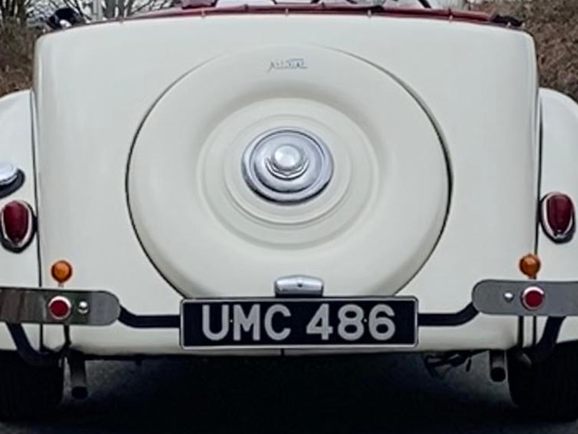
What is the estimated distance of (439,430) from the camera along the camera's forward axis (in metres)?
5.27

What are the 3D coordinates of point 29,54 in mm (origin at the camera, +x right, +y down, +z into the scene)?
(-4230, -2649, 26109)

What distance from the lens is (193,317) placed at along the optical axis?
4.49m

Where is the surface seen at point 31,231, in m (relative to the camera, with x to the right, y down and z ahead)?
(-0.75, 0.04, 4.66)

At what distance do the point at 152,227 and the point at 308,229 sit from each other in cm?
44

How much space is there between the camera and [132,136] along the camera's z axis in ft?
15.2

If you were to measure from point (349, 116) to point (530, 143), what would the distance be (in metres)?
0.55

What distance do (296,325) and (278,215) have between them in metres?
0.32

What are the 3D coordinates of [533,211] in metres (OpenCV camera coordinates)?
(0.71, -0.02, 4.67)

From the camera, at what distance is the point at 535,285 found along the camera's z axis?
15.0 feet

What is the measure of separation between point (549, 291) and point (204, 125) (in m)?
1.09

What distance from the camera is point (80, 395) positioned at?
4963mm

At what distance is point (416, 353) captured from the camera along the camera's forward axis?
4.63 m

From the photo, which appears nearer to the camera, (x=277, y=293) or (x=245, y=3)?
(x=277, y=293)

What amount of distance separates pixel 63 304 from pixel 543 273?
137 centimetres

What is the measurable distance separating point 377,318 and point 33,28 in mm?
24406

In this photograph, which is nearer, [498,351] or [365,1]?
[498,351]

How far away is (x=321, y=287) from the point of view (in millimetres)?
4513

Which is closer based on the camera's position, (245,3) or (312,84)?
(312,84)

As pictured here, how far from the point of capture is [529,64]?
479 cm

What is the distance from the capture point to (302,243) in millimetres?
4573
